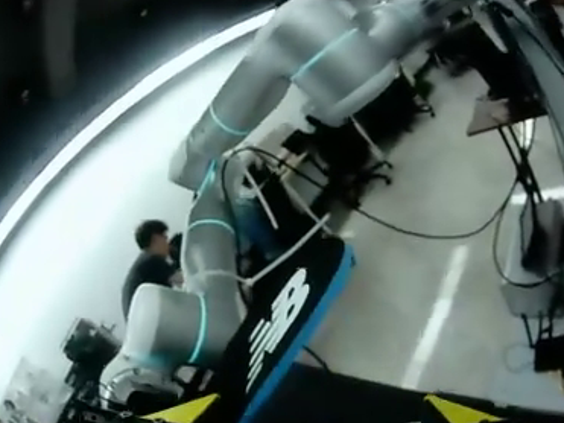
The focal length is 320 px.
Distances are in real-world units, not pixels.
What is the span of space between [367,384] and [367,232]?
7.446 feet

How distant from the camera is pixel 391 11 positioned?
1.576 feet

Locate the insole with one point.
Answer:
(280, 347)

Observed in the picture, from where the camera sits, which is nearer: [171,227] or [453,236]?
[453,236]

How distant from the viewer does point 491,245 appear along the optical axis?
4.925ft

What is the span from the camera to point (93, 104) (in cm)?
265.7

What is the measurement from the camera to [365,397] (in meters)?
0.502

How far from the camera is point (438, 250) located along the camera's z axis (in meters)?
1.836

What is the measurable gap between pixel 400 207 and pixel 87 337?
2.847 meters

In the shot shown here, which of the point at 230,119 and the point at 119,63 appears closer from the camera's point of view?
the point at 230,119

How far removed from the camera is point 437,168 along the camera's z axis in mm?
2677

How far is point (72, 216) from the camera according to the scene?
263.1 cm

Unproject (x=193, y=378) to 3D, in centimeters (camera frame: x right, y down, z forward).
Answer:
(-91.7, 157.6, 276.7)

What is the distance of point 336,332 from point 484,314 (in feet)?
3.367

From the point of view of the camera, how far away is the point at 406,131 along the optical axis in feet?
13.266

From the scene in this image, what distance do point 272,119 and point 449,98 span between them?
7.957 ft

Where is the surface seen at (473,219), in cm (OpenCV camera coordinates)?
(120.7, 0.8, 179.0)

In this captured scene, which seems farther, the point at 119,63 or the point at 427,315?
the point at 119,63
